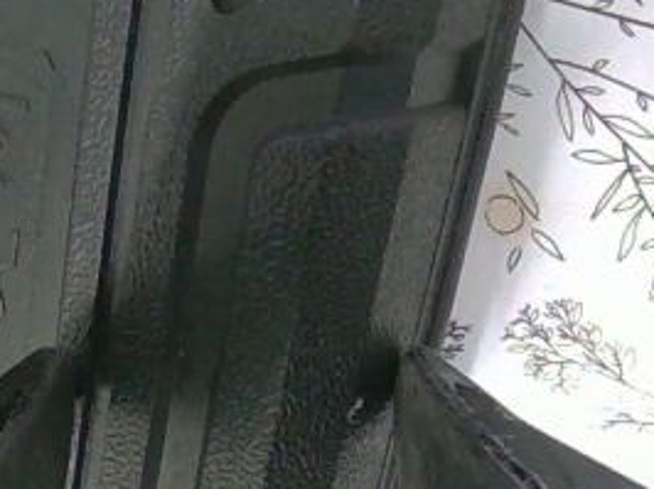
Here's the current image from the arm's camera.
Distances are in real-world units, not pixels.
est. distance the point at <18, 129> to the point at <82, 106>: 0.013 m
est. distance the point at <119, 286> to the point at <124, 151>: 0.020 m
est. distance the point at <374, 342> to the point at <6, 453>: 0.053 m
